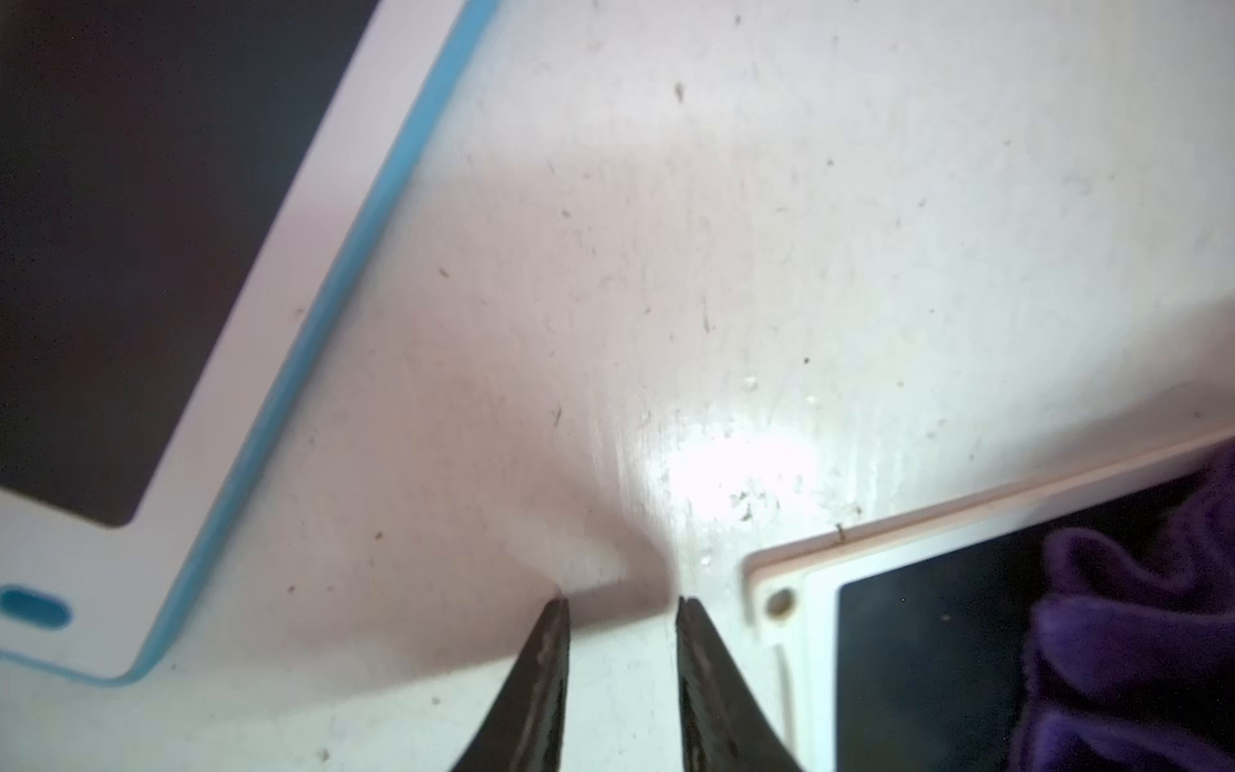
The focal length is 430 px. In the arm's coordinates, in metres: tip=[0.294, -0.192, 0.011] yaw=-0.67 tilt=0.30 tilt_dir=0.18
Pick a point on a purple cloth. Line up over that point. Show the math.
Purple cloth: pixel (1100, 641)
Where the gripper would land: (615, 616)
Error right in the image ≈ 0.119 m
Error up in the image ≈ -0.013 m
Image right, in the arm's axes = (cos(yaw), sin(yaw)) = (cos(-0.67), sin(-0.67)) = (0.784, -0.621)
Image up, in the arm's axes = (-sin(yaw), cos(yaw)) = (0.621, 0.784)
Move = error right * image right + error up * image up = 0.119 * (0.784, -0.621) + (-0.013) * (0.621, 0.784) = (0.085, -0.084) m
New position = tip + move = (0.294, -0.192) + (0.085, -0.084) = (0.379, -0.276) m
Distance to move = sqrt(0.085^2 + (-0.084)^2) = 0.120 m
Lined up already (within 0.02 m)? 0.120 >= 0.02, so no
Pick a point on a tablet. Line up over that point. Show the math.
Tablet: pixel (212, 135)
Where the gripper would land: (615, 616)
Error right in the image ≈ -0.058 m
Error up in the image ≈ 0.089 m
Image right, in the arm's axes = (cos(yaw), sin(yaw)) = (cos(-0.67), sin(-0.67)) = (0.784, -0.621)
Image up, in the arm's axes = (-sin(yaw), cos(yaw)) = (0.621, 0.784)
Move = error right * image right + error up * image up = -0.058 * (0.784, -0.621) + 0.089 * (0.621, 0.784) = (0.010, 0.106) m
New position = tip + move = (0.294, -0.192) + (0.010, 0.106) = (0.304, -0.086) m
Distance to move = sqrt(0.010^2 + 0.106^2) = 0.106 m
Lined up already (within 0.02 m)? 0.106 >= 0.02, so no
